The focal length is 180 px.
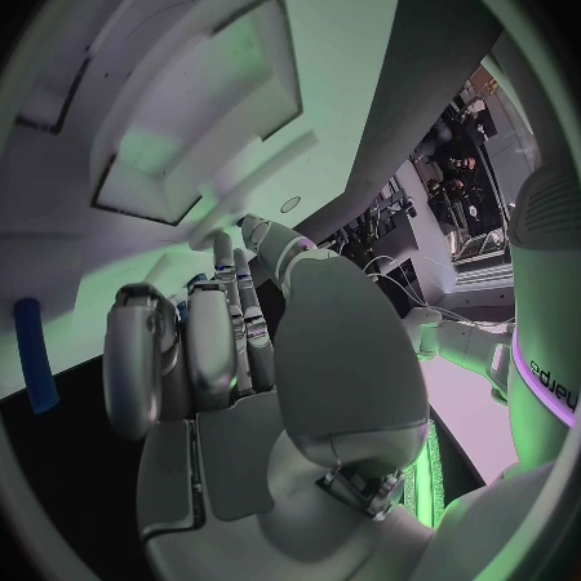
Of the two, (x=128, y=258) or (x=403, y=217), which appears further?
(x=403, y=217)

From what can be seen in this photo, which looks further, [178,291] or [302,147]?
[178,291]

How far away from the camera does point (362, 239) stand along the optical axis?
0.774 meters

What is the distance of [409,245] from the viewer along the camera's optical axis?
4.311 feet

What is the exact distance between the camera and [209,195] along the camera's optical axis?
90 mm

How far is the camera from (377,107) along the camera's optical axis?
0.315ft

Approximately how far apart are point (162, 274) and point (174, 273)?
0.048 ft

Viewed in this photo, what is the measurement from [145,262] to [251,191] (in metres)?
0.085

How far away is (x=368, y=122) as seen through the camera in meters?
0.109

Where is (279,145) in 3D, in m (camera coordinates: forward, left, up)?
(0.086, 0.006, 0.067)

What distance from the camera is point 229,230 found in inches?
5.14

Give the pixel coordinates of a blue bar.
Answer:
[31,354]

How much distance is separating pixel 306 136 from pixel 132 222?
106 millimetres

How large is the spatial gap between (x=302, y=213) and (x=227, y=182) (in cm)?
13.5

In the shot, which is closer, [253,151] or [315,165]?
[253,151]

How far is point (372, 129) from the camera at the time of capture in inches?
4.84

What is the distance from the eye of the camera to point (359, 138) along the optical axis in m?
0.125

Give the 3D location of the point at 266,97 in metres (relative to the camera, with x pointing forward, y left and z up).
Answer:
(0.040, 0.007, 0.047)
